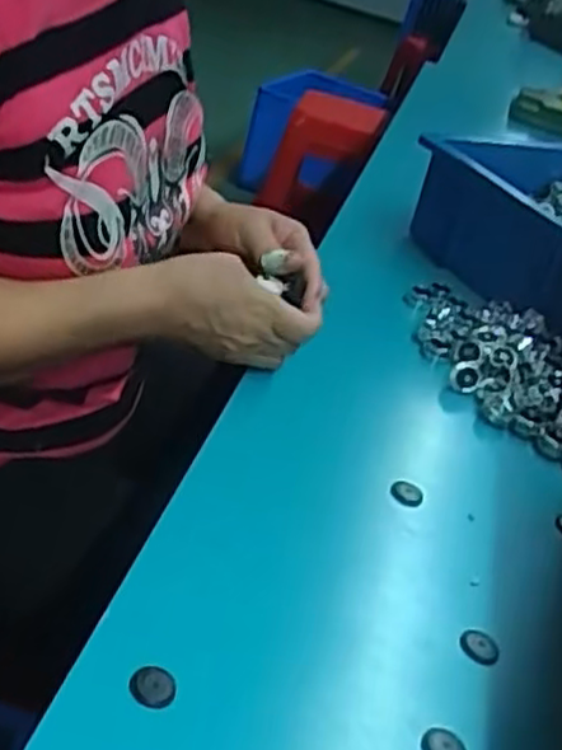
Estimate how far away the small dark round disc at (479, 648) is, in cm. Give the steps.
Edges: (461, 634), (498, 659)
Real size ≈ 2.4 cm
Size in the image = √((498 - 461)² + (659 - 634)²) = 45 px
Focal length ≈ 900 px
Depth = focal length · real size / size in the image = 900 · 2.4 / 45 = 48.0 cm
